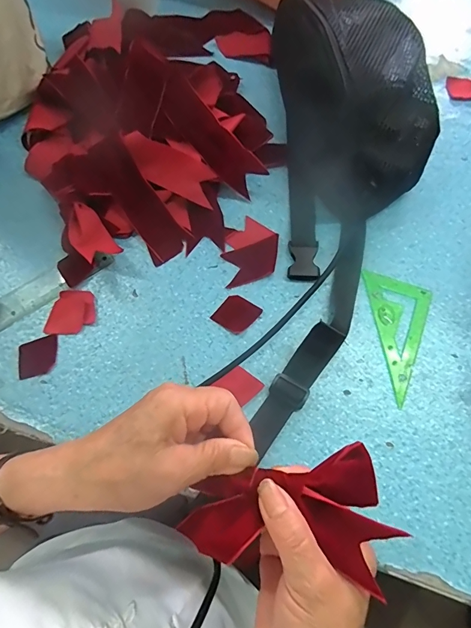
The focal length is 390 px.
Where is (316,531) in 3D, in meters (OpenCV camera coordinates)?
(0.047, 0.127, 0.225)

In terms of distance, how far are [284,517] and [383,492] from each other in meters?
0.124

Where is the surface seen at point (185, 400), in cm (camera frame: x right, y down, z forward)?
(-3.0, 5.2, 23.1)

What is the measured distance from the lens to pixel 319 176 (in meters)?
0.381

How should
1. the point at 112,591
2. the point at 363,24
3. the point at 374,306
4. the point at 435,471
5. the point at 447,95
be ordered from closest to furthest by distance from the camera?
the point at 112,591, the point at 435,471, the point at 374,306, the point at 363,24, the point at 447,95

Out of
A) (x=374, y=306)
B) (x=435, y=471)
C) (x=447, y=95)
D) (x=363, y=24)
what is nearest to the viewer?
(x=435, y=471)

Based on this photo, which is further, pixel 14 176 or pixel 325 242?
pixel 14 176

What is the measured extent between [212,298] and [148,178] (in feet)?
0.423

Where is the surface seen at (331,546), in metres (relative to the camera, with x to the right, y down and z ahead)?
(0.055, 0.135, 0.223)

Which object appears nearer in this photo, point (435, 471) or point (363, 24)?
point (435, 471)

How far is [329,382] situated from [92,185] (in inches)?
11.01

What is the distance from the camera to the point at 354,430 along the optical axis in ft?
1.047

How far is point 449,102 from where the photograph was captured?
0.437 meters

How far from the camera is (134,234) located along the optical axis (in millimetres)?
389

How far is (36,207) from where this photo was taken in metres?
0.402

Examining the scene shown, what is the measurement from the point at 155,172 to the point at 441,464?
356mm

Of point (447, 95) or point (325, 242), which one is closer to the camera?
point (325, 242)

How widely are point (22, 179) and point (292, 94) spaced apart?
0.305 meters

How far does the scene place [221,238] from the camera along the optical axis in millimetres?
383

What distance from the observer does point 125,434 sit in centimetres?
22.0

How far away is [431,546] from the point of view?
29.0 cm

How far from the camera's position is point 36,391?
1.100 ft

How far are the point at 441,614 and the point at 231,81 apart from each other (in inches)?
42.53
